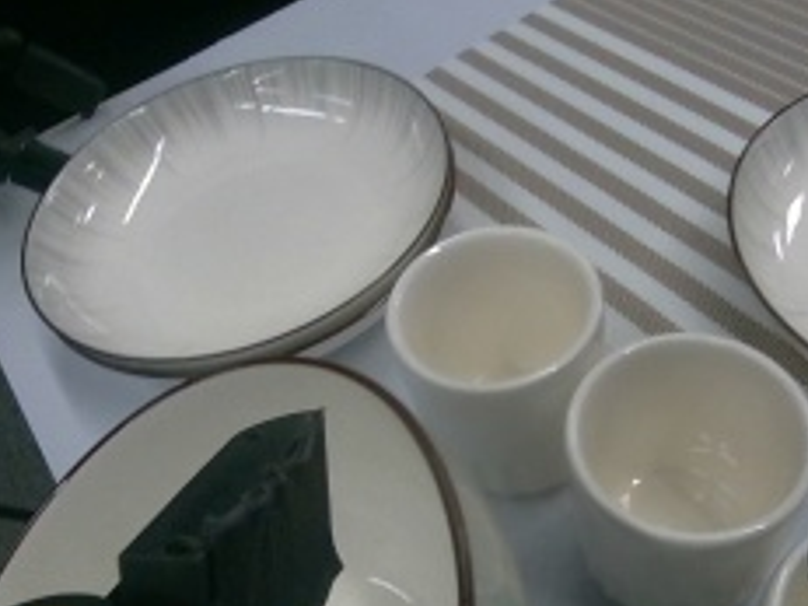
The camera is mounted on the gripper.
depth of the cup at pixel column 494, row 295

250 mm

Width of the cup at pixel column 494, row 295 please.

54 mm

